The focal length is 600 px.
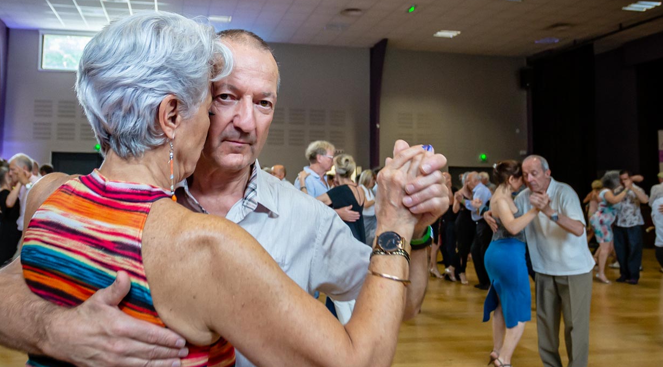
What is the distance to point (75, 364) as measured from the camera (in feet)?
2.64

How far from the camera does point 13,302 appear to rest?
2.91ft

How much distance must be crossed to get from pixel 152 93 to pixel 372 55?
14.2 m

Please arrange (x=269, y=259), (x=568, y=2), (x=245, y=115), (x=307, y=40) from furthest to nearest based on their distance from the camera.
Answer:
(x=307, y=40)
(x=568, y=2)
(x=245, y=115)
(x=269, y=259)

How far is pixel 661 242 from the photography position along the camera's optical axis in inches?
201

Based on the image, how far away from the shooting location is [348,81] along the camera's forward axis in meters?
14.7

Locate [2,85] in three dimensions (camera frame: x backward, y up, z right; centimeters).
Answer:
(-1304, 211, -708)

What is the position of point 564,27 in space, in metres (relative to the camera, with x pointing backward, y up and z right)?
(-13.07, 3.35, 5.03)

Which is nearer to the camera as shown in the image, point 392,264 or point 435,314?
point 392,264

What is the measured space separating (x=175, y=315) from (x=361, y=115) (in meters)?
14.1

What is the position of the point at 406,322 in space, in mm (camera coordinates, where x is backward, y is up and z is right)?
(-5918, -1401, 754)

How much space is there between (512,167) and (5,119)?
12.3 m

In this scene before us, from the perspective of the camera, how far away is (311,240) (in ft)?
4.23

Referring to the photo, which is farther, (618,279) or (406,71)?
(406,71)

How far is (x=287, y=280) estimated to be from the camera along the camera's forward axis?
800 mm

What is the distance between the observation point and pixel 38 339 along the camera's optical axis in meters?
0.83

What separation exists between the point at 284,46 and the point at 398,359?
36.4 ft

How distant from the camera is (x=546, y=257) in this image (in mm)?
4056

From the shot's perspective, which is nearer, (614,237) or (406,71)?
(614,237)

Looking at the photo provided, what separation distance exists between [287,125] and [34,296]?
1347 cm

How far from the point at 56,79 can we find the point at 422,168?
14134 mm

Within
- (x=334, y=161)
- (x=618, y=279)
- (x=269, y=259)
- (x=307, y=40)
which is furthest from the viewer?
(x=307, y=40)

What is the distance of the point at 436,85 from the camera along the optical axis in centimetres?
1525
